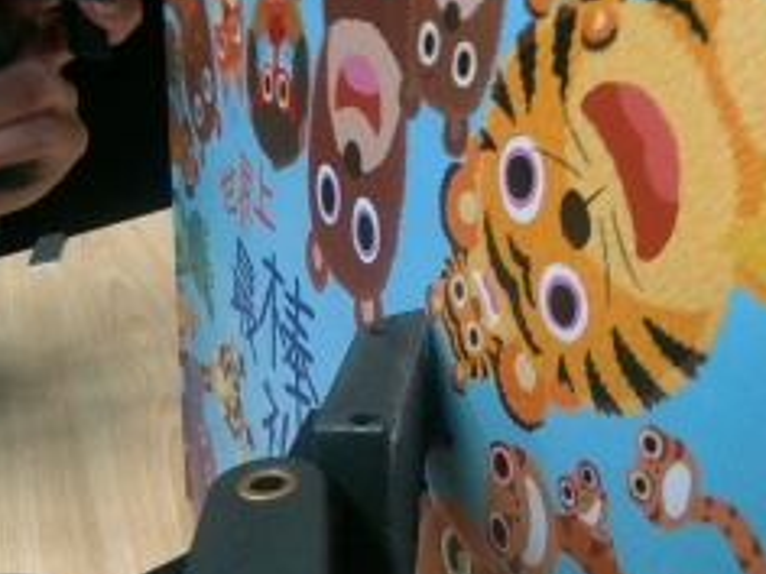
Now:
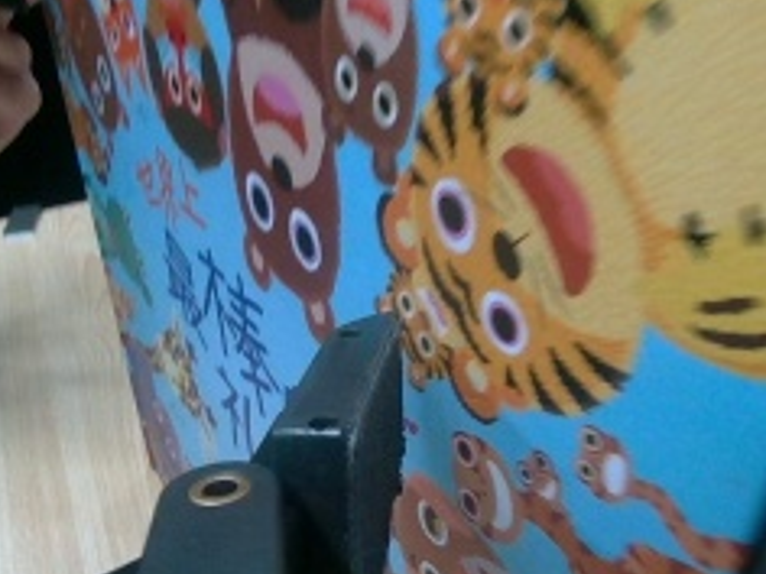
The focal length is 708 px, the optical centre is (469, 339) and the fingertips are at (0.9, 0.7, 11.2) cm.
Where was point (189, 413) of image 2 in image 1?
[231, 435]
